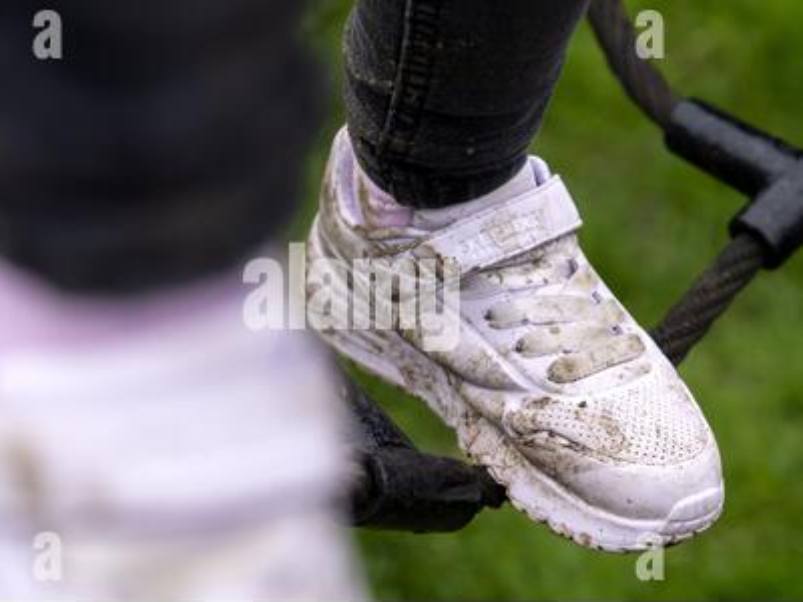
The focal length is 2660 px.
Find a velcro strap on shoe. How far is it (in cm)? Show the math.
Position in the image: (504, 229)
Endpoints: (416, 255), (575, 205)
Size in the image = sqrt((575 - 416)^2 + (255 - 205)^2) = 167 px
Physical size: about 6.0 cm
Depth = focal length * physical size / size in the image = 2660 * 6.0 / 167 = 95.6 cm
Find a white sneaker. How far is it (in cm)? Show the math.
Position in the image: (532, 362)
Endpoints: (336, 141), (697, 530)
Size in the image = sqrt((697 - 336)^2 + (530 - 141)^2) = 531 px
Physical size: about 19.5 cm
Depth = focal length * physical size / size in the image = 2660 * 19.5 / 531 = 97.7 cm
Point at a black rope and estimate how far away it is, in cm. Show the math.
Position in the image: (709, 297)
Endpoints: (663, 350), (757, 241)
Size in the image = sqrt((757 - 663)^2 + (350 - 241)^2) = 144 px
Physical size: about 5.3 cm
Depth = focal length * physical size / size in the image = 2660 * 5.3 / 144 = 97.9 cm
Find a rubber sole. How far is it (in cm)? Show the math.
Position in the image: (504, 454)
Endpoints: (308, 253), (677, 542)
Size in the image = sqrt((677 - 308)^2 + (542 - 253)^2) = 469 px
Physical size: about 17.2 cm
Depth = focal length * physical size / size in the image = 2660 * 17.2 / 469 = 97.6 cm
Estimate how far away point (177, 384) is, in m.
0.66
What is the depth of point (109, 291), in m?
0.67
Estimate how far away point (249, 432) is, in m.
0.67
